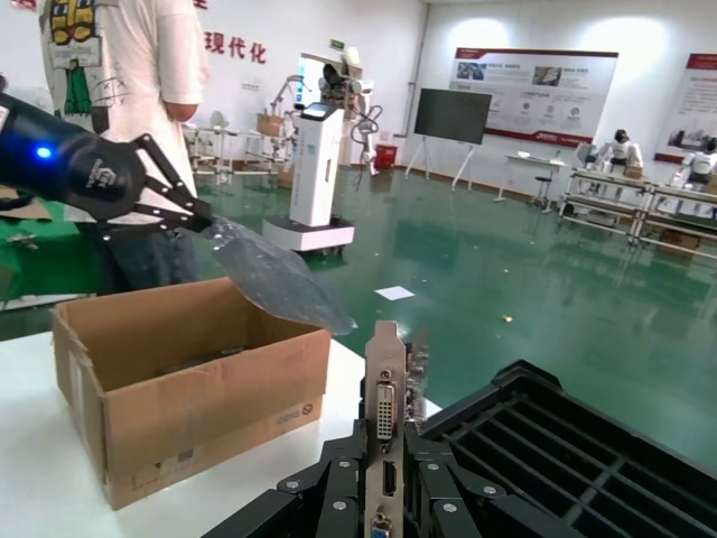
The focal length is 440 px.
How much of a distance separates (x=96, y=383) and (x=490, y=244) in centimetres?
451.0

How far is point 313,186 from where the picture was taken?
11.056ft

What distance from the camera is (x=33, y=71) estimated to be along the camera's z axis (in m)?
4.698

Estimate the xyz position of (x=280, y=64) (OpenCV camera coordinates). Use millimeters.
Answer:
(-1172, -3032, 6383)

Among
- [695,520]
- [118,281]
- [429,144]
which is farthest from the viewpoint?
[429,144]

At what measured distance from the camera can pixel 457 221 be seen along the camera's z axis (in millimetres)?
5445

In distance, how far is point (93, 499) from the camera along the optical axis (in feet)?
1.697

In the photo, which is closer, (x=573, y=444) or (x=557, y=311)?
(x=573, y=444)

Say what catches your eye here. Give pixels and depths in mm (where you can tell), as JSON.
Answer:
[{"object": "tray", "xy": [560, 450], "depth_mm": 532}, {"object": "silver bracket", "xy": [384, 415]}]

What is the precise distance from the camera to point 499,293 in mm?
3403

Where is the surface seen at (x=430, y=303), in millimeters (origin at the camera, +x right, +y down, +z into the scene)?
(485, 217, 3058)

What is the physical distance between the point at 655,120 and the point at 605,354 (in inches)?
176.58

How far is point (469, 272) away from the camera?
12.354 feet

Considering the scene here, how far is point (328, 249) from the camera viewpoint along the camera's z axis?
12.263 feet

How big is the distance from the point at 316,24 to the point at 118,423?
284.33 inches

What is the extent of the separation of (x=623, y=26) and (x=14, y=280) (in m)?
7.142

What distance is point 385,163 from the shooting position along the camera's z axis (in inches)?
313.00

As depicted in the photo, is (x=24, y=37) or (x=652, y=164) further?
(x=652, y=164)
